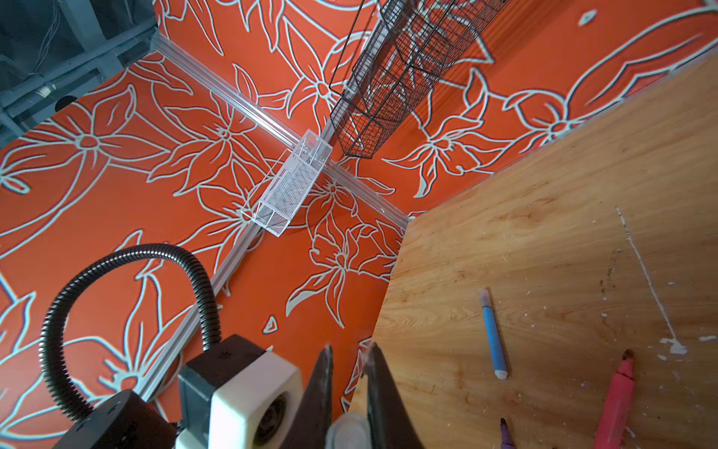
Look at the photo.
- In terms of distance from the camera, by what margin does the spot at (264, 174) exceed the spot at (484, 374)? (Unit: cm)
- approximately 40.0 centimetres
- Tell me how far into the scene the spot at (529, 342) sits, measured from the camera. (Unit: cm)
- approximately 33.8 centimetres
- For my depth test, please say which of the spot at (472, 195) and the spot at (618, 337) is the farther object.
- the spot at (472, 195)
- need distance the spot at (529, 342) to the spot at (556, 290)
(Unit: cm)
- approximately 7.6 centimetres
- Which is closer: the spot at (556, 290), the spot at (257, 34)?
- the spot at (556, 290)
